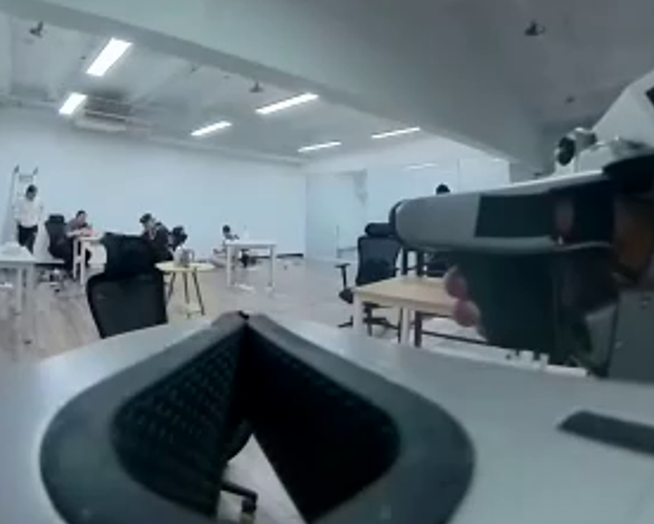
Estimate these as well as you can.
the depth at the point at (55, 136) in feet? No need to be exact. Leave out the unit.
15
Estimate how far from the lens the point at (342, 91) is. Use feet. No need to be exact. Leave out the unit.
8
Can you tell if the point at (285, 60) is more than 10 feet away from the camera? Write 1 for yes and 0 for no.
0
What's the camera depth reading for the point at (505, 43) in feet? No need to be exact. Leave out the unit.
13
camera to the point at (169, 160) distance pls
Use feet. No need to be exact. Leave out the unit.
19
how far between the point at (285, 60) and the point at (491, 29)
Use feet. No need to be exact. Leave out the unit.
11
